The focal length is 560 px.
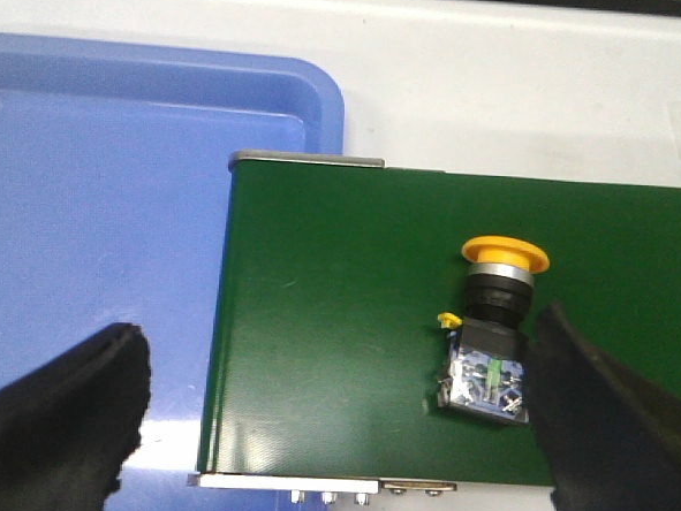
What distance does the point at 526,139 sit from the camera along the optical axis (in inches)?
14.70

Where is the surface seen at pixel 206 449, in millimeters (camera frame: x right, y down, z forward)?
(-56, 81, 242)

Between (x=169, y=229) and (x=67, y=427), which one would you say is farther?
(x=169, y=229)

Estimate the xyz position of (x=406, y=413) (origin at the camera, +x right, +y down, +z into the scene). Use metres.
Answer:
(0.029, 0.069, 0.250)

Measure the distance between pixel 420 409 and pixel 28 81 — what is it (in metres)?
0.310

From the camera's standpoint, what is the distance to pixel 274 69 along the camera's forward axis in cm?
34.5

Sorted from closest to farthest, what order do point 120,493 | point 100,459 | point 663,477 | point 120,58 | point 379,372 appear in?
1. point 663,477
2. point 100,459
3. point 379,372
4. point 120,493
5. point 120,58

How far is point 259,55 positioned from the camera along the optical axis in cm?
34.8

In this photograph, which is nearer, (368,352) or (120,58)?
(368,352)

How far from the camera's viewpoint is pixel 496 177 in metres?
0.291

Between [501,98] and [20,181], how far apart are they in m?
0.314

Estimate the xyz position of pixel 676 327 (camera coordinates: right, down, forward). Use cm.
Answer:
(15.9, 3.4, 26.9)

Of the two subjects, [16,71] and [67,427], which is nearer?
[67,427]

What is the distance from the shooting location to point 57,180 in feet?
1.143

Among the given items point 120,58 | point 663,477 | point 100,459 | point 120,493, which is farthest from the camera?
point 120,58

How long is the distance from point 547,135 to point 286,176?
7.65 inches

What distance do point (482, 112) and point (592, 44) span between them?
10.8 centimetres

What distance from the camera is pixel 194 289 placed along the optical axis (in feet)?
1.080

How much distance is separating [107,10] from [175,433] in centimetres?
28.4

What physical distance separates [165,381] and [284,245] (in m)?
0.107

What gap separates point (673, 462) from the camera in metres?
0.067

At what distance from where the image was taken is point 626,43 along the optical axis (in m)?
0.409

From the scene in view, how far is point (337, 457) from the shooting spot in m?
0.243
